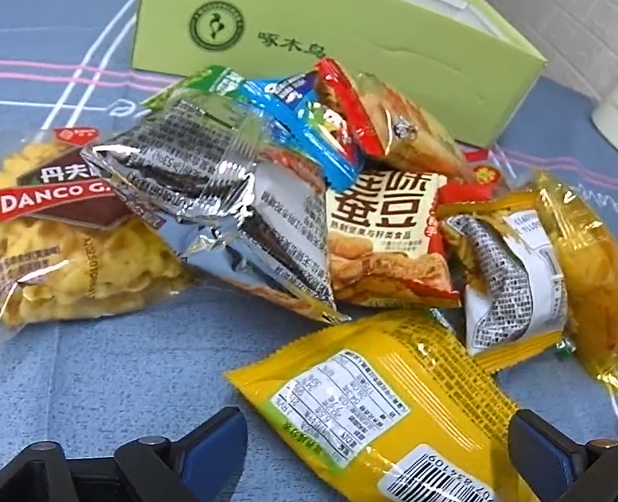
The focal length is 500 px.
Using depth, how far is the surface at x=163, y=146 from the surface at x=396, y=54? 0.217 m
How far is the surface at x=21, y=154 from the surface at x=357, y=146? 0.150 m
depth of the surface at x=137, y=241 0.181 m
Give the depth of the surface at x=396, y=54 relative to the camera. 0.315 m
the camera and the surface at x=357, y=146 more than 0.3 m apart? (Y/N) N
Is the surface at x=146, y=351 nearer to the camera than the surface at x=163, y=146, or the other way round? the surface at x=163, y=146
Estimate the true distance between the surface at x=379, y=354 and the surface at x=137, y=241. 0.098 m
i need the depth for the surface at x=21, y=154 0.185 m
